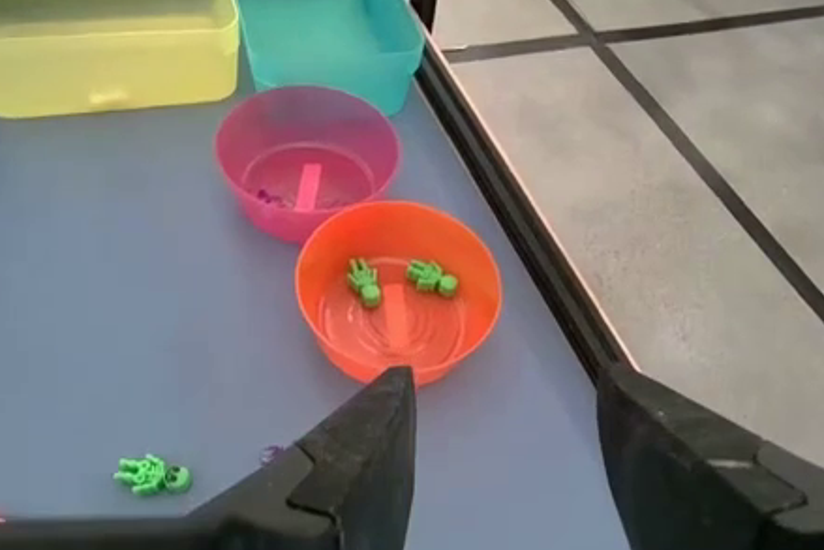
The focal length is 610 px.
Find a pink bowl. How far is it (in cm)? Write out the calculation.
Location: (305, 139)
Opposite edges: (235, 193), (376, 110)
Size in the image = sqrt((376 - 235)**2 + (193 - 110)**2) = 164 px
True size ~ 11.3 cm
Depth = focal length * true size / size in the image = 610 * 11.3 / 164 = 42.0 cm
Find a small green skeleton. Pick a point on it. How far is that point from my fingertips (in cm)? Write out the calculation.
Where the fingertips would meet: pixel (506, 400), depth ~ 10.9 cm
Small green skeleton: pixel (154, 477), depth ~ 30.0 cm
Ahead = object depth - fingertip depth = 30.0 - 10.9 = 19.1 cm
Right of the fingertips ~ -15.5 cm
Down from the fingertips ~ 7.1 cm
Distance = sqrt(ahead**2 + right**2 + down**2) = sqrt(19.1**2 + (-15.5)**2 + 7.1**2) = 25.6 cm
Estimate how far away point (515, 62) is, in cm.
194.9
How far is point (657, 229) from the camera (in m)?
1.644
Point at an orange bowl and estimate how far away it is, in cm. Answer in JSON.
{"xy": [425, 329], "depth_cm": 38.3}
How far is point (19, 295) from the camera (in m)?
0.351
